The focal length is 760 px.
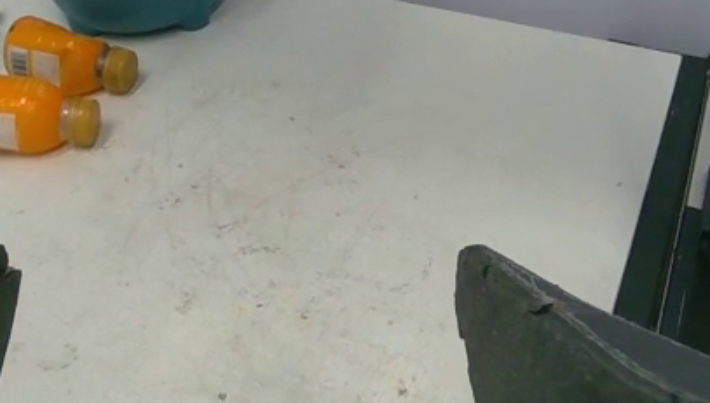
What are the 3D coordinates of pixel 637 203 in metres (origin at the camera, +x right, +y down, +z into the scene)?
(0.204, 0.000, 0.583)

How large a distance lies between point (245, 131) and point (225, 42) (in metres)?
0.144

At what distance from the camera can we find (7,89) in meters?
0.591

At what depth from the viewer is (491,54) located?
0.721 meters

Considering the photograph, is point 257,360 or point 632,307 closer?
point 257,360

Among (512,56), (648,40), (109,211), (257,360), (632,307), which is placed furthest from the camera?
(648,40)

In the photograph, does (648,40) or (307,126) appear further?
(648,40)

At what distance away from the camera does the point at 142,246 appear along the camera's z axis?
544 millimetres

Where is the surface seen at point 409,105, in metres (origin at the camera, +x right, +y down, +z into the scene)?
(0.045, -0.084, 0.665)

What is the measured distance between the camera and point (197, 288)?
51.6cm

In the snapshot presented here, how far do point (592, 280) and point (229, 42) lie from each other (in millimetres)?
409

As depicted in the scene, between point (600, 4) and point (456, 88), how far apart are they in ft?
0.658

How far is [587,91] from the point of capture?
67.9cm

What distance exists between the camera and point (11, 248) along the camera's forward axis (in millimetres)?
541

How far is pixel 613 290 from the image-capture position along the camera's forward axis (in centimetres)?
52.3

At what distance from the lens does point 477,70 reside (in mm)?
702

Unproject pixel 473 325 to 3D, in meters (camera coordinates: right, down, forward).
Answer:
(0.021, 0.022, 0.141)

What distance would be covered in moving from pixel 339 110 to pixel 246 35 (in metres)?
0.157

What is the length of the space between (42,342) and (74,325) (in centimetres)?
2.3

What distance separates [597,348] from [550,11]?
0.753m

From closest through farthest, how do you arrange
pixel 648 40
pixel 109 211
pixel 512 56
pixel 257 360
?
pixel 257 360
pixel 109 211
pixel 512 56
pixel 648 40

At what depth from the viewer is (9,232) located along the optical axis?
0.552m

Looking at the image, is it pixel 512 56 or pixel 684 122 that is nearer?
pixel 684 122
